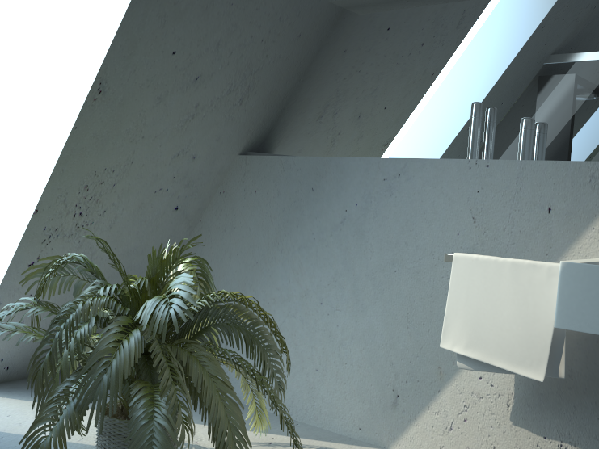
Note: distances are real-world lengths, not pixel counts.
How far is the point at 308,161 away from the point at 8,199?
4.33 feet

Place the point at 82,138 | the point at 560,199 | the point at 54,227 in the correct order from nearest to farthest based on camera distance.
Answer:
1. the point at 560,199
2. the point at 82,138
3. the point at 54,227

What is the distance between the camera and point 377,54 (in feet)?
10.5

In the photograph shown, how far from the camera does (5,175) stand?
125 inches

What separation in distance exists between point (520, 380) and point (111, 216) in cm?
192

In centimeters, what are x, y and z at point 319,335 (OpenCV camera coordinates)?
(9, 50, 323)

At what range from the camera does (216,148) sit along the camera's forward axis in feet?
11.3

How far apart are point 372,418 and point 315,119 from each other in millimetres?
1404

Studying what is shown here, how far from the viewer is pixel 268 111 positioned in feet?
11.4

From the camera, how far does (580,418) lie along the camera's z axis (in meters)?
2.48

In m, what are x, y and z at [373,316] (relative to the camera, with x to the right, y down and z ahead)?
(0.31, 0.40, 3.05)

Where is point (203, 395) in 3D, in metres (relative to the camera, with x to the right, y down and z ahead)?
(-0.29, 0.51, 2.14)

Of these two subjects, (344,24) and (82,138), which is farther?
(344,24)

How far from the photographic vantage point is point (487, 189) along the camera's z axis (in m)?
2.72

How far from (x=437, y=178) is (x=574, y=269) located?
0.85 m

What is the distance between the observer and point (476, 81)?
9.48 feet

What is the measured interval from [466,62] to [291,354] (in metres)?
1.51

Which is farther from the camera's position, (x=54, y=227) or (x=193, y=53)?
(x=54, y=227)

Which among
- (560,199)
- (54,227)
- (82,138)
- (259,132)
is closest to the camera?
(560,199)

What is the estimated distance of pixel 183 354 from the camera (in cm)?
222

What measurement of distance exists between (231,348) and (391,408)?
37.7 inches

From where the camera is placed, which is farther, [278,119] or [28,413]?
[278,119]

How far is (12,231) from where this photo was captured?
3.12m
